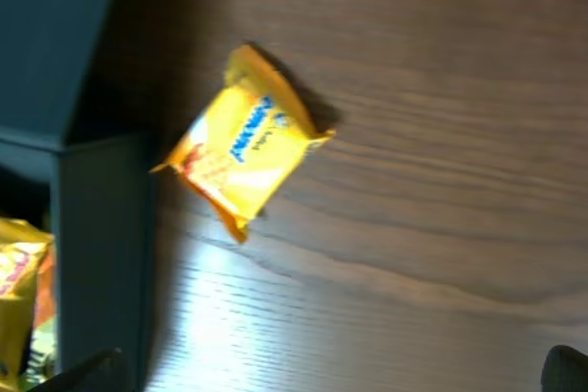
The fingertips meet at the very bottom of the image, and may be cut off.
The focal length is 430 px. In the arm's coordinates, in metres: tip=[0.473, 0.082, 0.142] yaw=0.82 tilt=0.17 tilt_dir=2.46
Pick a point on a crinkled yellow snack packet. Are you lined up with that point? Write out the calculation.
Crinkled yellow snack packet: pixel (247, 142)
Going straight down, the gripper lands at: (334, 217)
Error right in the picture ≈ -0.042 m
Error up in the picture ≈ 0.044 m
Picture right, in the arm's axes = (cos(yaw), sin(yaw)) = (cos(0.82), sin(0.82)) = (0.682, 0.731)
Picture up, in the arm's axes = (-sin(yaw), cos(yaw)) = (-0.731, 0.682)
Move = error right × picture right + error up × picture up = -0.042 × (0.682, 0.731) + 0.044 × (-0.731, 0.682) = (-0.061, -0.001) m
Target = tip + move = (0.473, 0.082) + (-0.061, -0.001) = (0.412, 0.081) m
Distance to move = √((-0.061)² + (-0.001)²) = 0.061 m
Lined up (within 0.02 m)? 0.061 ≥ 0.02, so no
